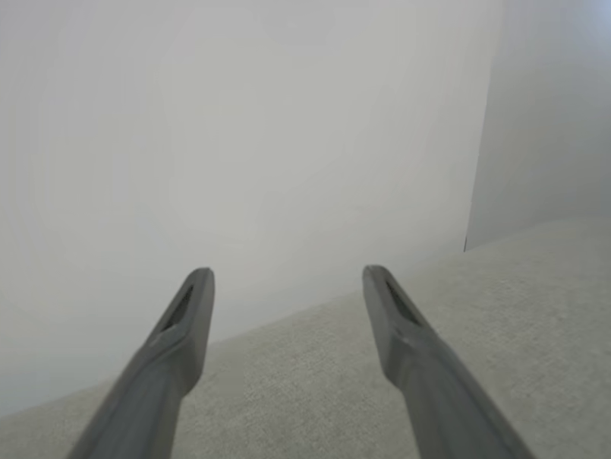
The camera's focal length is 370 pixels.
How far is the point at (498, 295) from me, looking through this camera? Measure in cm. ~30.4 cm.
How far is the point at (313, 117) from me, looking through this camera? Measure in cm. ~42.8 cm.
How far is the point at (123, 178) from me, looking through this camera? Measure in cm. ~33.3 cm.
How far is the point at (596, 399) from me, looking through this camera? Measure in cm. ~19.6 cm.
How far is the point at (429, 224) from me, looking through this camera? Measure in cm. ~60.7 cm.
